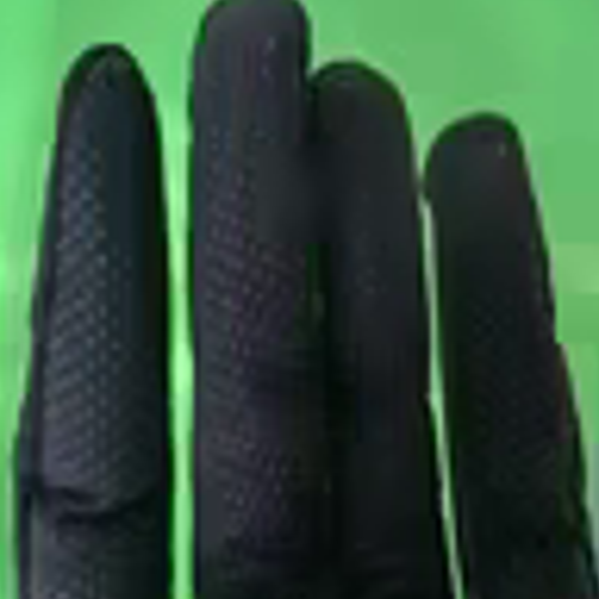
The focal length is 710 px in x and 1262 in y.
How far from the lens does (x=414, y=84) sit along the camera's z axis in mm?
1168

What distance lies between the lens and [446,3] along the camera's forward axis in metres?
1.150

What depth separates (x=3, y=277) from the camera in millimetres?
1141

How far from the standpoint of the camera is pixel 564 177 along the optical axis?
1.176m

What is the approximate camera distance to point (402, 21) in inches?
45.55

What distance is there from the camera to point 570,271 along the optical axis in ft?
3.923
